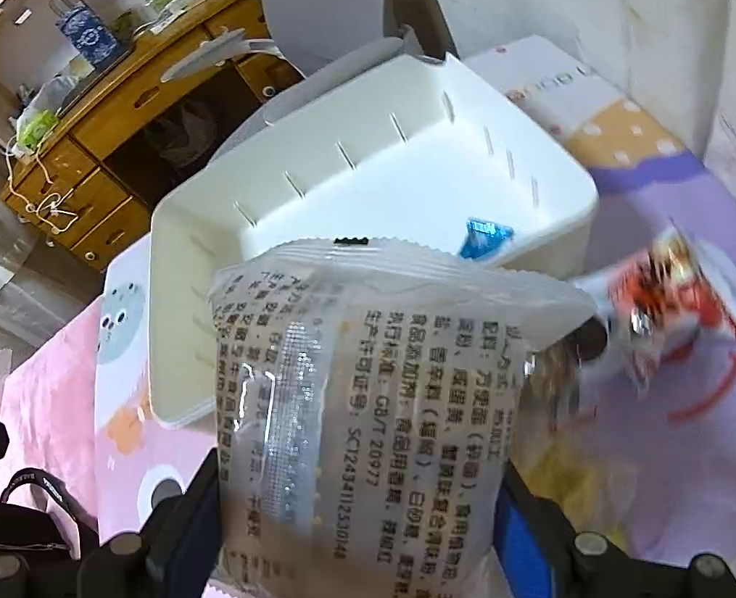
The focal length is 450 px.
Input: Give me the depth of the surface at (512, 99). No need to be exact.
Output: around 41 centimetres
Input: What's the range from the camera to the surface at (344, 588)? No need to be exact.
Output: around 9 centimetres
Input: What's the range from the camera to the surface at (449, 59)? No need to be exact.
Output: around 34 centimetres
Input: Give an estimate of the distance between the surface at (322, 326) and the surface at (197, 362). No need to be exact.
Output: around 28 centimetres
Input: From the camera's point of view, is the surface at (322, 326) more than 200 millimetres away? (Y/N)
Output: N
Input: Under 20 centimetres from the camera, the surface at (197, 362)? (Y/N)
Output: N
